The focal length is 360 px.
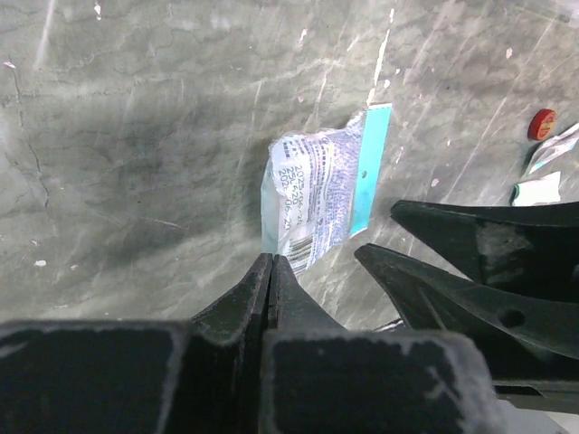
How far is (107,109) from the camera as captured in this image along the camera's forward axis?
0.389ft

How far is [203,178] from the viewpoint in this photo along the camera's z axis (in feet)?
0.49

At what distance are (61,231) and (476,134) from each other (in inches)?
10.18

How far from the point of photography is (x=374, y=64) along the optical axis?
0.17 metres

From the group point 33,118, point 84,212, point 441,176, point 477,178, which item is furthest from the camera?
point 477,178

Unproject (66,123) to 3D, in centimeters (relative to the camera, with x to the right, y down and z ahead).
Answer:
(-7.2, -3.1, 11.4)

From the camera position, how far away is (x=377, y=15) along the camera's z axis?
0.527 ft

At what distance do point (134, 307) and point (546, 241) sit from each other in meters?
0.19

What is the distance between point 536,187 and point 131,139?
373mm

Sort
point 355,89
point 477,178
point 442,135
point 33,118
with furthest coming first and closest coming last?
1. point 477,178
2. point 442,135
3. point 355,89
4. point 33,118

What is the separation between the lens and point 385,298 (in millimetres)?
287

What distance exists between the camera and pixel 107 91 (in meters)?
0.12

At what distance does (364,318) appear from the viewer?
283 millimetres

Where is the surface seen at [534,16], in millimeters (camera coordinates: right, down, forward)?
(159, -131, 227)

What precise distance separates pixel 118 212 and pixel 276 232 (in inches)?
2.47

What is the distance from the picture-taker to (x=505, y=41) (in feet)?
0.73

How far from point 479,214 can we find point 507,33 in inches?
5.06

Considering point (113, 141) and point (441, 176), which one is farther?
point (441, 176)

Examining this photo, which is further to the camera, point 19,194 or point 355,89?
point 355,89

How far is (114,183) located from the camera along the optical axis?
0.430 feet

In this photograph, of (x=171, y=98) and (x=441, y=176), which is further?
(x=441, y=176)

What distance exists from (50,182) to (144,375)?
10.9cm

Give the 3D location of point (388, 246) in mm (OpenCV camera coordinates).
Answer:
(72, 19, 254)
